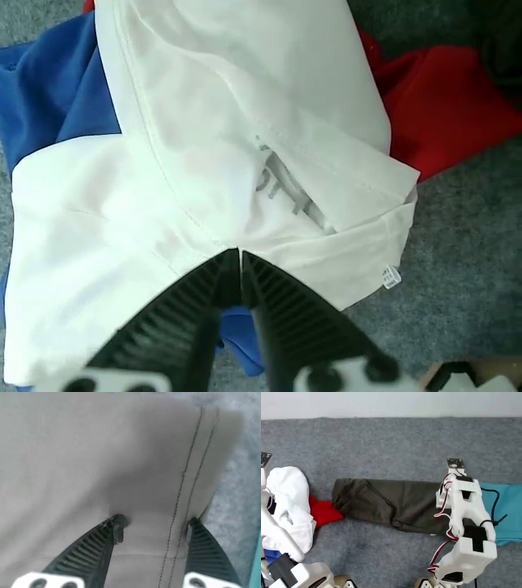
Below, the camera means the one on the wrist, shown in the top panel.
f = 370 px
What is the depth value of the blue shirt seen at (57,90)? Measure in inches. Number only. 7.6
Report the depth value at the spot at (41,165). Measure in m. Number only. 0.194
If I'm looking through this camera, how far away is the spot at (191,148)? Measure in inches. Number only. 7.0
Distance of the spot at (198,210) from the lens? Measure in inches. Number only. 7.2
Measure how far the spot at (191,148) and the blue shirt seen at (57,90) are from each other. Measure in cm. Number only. 8.0
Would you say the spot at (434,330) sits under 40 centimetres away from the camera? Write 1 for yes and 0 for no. 1
